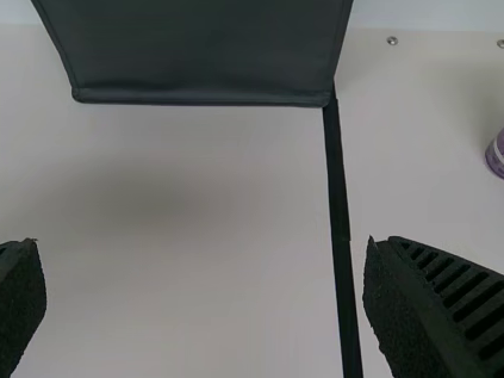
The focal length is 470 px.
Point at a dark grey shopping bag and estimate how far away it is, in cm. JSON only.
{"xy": [159, 19], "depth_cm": 43.1}
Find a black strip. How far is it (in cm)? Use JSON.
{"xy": [336, 173], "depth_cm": 50.1}
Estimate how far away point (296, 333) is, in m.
0.427
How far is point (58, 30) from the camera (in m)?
0.447
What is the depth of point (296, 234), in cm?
47.0
